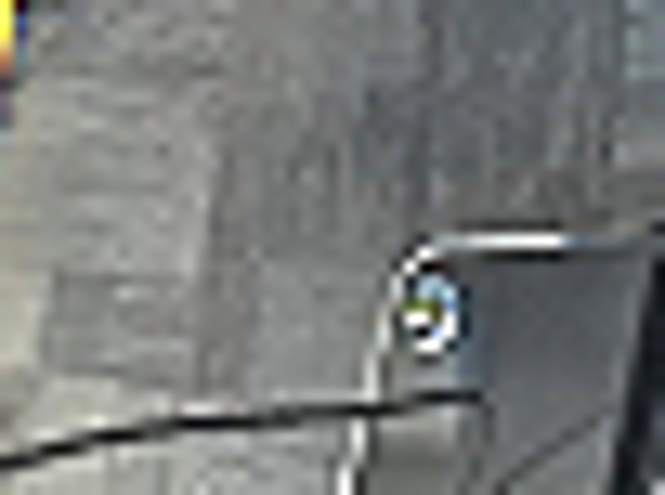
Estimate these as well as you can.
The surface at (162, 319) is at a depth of 1.6 m.
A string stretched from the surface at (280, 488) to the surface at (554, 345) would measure 0.6 m.
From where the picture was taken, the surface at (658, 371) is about 0.7 m away.
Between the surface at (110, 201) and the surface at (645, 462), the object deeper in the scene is the surface at (110, 201).
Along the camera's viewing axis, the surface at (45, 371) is 1.8 m out.
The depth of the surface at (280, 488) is 1.3 m.
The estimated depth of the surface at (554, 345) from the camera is 0.8 m.
